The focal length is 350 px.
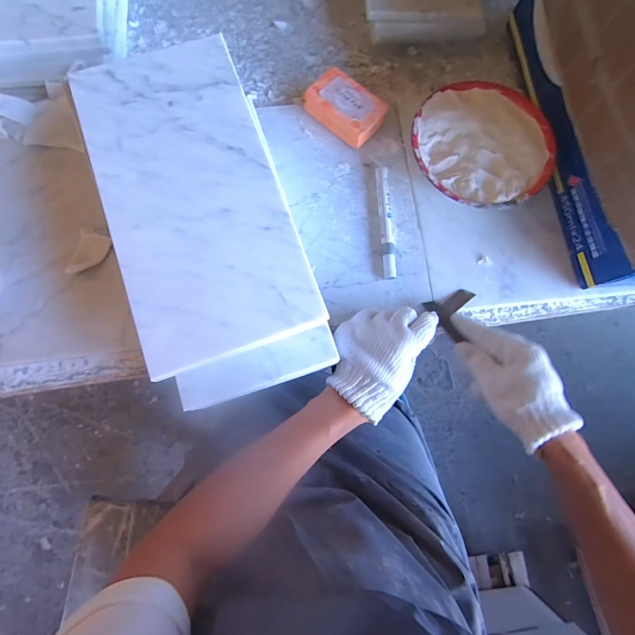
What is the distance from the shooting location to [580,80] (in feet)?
1.272

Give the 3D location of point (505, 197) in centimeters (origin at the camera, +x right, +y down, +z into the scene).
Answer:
(21.4, -13.7, 39.8)

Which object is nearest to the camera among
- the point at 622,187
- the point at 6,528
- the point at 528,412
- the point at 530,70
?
the point at 528,412

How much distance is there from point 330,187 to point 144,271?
0.258 meters

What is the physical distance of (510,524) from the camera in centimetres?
103.8

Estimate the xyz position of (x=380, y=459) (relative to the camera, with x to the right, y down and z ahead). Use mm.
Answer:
(86, 193, 476)

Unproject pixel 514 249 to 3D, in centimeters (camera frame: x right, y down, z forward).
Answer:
(24.6, -8.5, 43.8)

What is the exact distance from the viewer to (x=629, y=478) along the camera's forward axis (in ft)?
3.696

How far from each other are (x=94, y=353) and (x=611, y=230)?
1.926ft

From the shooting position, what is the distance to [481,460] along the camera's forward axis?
1.101 metres

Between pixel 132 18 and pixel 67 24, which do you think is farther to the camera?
pixel 132 18

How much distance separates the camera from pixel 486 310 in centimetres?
43.0

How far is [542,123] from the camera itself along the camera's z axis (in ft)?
1.374

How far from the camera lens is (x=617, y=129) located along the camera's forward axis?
349mm

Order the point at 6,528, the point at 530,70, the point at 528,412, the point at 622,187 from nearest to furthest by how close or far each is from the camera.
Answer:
the point at 528,412, the point at 622,187, the point at 530,70, the point at 6,528

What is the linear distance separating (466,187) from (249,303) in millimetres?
294

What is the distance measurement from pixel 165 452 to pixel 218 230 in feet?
3.514

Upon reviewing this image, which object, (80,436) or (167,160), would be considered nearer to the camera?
(167,160)

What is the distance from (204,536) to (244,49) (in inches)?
23.77

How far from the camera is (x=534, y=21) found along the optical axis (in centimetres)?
45.9

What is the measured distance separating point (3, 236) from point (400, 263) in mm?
479

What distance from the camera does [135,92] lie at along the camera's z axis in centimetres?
33.1
